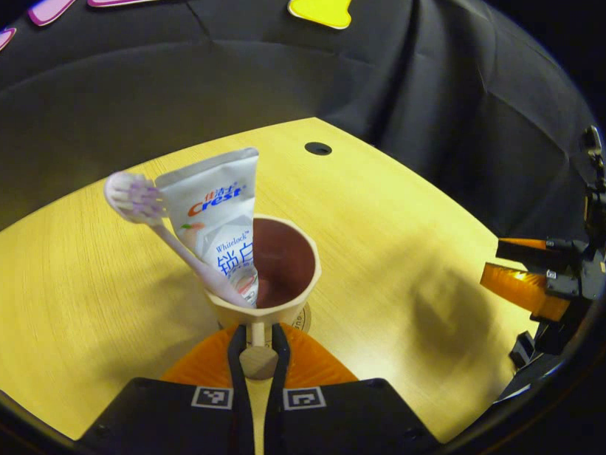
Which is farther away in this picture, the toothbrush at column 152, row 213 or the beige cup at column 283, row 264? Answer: the beige cup
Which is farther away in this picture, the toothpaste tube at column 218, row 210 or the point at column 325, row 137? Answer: the point at column 325, row 137
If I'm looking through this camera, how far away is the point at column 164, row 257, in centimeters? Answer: approximately 21.8 centimeters
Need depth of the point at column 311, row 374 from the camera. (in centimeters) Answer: approximately 8.2 centimeters
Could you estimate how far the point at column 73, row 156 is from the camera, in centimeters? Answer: approximately 19.1 centimeters
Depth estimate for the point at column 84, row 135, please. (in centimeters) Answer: approximately 18.4 centimeters
